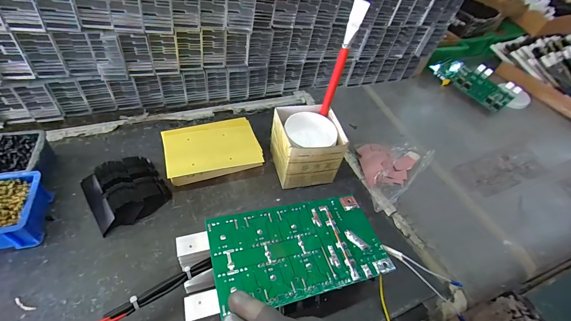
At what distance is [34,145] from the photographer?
18.15 inches

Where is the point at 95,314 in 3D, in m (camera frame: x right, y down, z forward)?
(-0.242, 0.196, 0.356)

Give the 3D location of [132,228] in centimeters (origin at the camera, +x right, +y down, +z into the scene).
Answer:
(-24.0, 10.7, 43.8)

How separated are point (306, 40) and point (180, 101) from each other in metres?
0.331

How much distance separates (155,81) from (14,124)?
0.279 meters

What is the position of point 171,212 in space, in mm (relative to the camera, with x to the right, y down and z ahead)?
(-191, 86, 467)

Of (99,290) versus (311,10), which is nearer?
(99,290)

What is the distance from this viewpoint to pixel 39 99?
53.6 cm

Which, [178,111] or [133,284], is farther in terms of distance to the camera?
[178,111]

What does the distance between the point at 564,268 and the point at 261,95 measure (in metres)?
0.747

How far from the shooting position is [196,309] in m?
0.304

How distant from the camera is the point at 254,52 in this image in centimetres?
63.2

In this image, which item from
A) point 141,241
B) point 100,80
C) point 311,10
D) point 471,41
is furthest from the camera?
point 471,41

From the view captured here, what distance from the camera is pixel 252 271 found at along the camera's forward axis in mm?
329

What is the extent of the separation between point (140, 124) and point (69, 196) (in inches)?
7.79

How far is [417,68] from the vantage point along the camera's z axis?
0.998 meters

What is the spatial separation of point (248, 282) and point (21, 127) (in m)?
0.570

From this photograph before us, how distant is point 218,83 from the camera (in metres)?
0.659

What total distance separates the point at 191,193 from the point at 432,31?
2.749ft

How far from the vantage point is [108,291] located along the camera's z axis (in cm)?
37.5

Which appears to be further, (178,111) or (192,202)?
(178,111)

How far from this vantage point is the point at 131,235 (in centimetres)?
43.1

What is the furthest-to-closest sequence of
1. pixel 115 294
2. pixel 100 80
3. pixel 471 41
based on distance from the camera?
1. pixel 471 41
2. pixel 100 80
3. pixel 115 294
